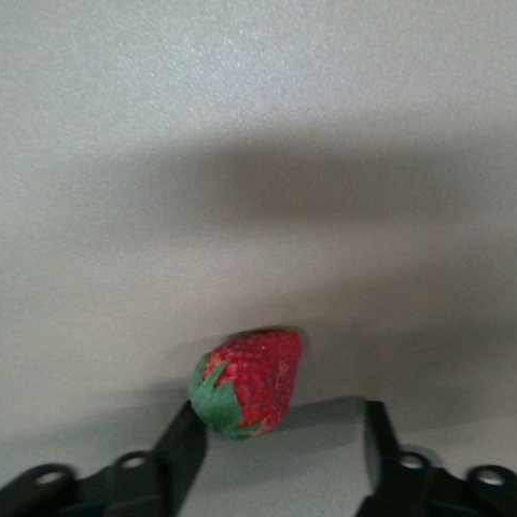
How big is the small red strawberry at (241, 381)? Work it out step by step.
Physical span ≈ 3.2 cm
Edges: (230, 437), (252, 333)
Span in pixels = √((252 - 230)² + (437 - 333)²) = 106 px
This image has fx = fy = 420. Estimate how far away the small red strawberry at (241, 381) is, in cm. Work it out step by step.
Distance = focal length · physical span / span in pixels = 420 · 3.2 / 106 = 12.7 cm
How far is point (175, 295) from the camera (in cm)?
14.0
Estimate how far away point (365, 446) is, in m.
0.150
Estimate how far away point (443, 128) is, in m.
0.127
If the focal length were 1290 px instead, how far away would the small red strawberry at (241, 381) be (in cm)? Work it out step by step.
Distance = focal length · physical span / span in pixels = 1290 · 3.2 / 106 = 38.9 cm
